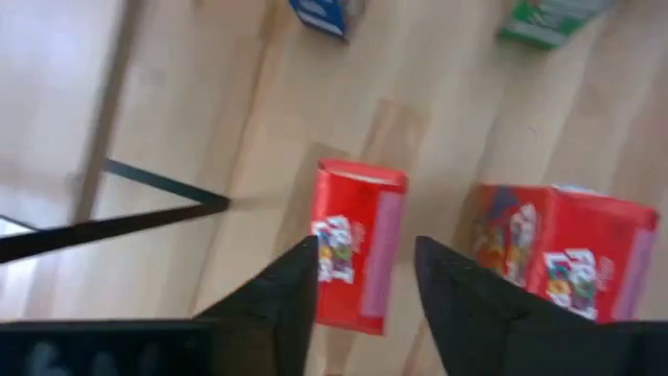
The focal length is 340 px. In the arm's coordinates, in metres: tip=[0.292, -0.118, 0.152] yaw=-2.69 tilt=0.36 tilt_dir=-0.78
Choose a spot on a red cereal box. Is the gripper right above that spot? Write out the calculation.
Red cereal box: at (360, 189)
Going straight down, the gripper lands at: (371, 235)
Gap right in the image: about -0.004 m
Gap up in the image: about 0.020 m
Image right, in the arm's axes = (cos(yaw), sin(yaw)) = (cos(-2.69), sin(-2.69)) = (-0.900, -0.436)
Image up, in the arm's axes = (-sin(yaw), cos(yaw)) = (0.436, -0.900)
Move = gap right * image right + gap up * image up = -0.004 * (-0.900, -0.436) + 0.020 * (0.436, -0.900) = (0.012, -0.016) m
Goal = tip + move = (0.292, -0.118) + (0.012, -0.016) = (0.304, -0.134) m
Distance to move = sqrt(0.012^2 + (-0.016)^2) = 0.02000 m
Lined up (within 0.02 m)? 0.02000 >= 0.02, so no
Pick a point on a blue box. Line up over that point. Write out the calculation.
Blue box: at (332, 16)
Going straight down, the gripper lands at: (371, 235)
Gap right in the image: about -0.027 m
Gap up in the image: about 0.132 m
Image right, in the arm's axes = (cos(yaw), sin(yaw)) = (cos(-2.69), sin(-2.69)) = (-0.900, -0.436)
Image up, in the arm's axes = (-sin(yaw), cos(yaw)) = (0.436, -0.900)
Move = gap right * image right + gap up * image up = -0.027 * (-0.900, -0.436) + 0.132 * (0.436, -0.900) = (0.082, -0.107) m
Goal = tip + move = (0.292, -0.118) + (0.082, -0.107) = (0.374, -0.225) m
Distance to move = sqrt(0.082^2 + (-0.107)^2) = 0.135 m
Already lined up (within 0.02 m)? 0.135 >= 0.02, so no
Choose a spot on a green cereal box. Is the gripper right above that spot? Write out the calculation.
Green cereal box: at (544, 22)
Going straight down, the gripper lands at: (371, 235)
Gap right in the image: about 0.105 m
Gap up in the image: about 0.122 m
Image right, in the arm's axes = (cos(yaw), sin(yaw)) = (cos(-2.69), sin(-2.69)) = (-0.900, -0.436)
Image up, in the arm's axes = (-sin(yaw), cos(yaw)) = (0.436, -0.900)
Move = gap right * image right + gap up * image up = 0.105 * (-0.900, -0.436) + 0.122 * (0.436, -0.900) = (-0.041, -0.156) m
Goal = tip + move = (0.292, -0.118) + (-0.041, -0.156) = (0.251, -0.274) m
Distance to move = sqrt((-0.041)^2 + (-0.156)^2) = 0.161 m
Lined up (within 0.02 m)? 0.161 >= 0.02, so no
